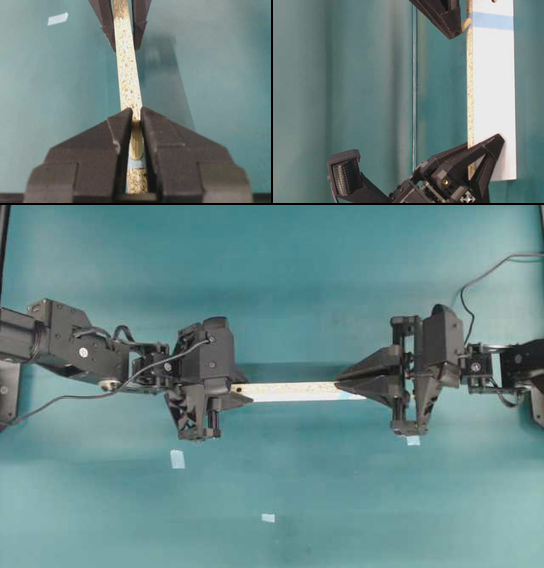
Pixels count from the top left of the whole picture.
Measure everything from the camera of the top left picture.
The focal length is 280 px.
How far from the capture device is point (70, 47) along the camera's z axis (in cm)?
33.6

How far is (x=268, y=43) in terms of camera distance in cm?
28.9

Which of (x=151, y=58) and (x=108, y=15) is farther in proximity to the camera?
(x=151, y=58)

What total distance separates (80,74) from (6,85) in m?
0.090

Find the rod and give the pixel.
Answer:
[136,143]

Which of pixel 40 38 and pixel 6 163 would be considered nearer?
pixel 6 163

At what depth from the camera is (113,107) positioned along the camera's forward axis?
272mm

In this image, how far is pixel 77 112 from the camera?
10.96 inches

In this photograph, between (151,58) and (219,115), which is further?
(151,58)

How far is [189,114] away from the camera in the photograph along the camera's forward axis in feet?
0.839

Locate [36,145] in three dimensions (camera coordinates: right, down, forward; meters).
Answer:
(-0.093, 0.039, 0.265)

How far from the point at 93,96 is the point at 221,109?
12.7cm

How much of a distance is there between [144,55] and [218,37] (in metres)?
0.085

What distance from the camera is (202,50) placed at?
0.991 feet

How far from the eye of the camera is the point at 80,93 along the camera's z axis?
29.2 cm

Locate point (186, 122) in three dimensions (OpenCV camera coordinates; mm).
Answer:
(48, 15, 251)

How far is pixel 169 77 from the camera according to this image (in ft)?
0.946

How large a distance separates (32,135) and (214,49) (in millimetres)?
210
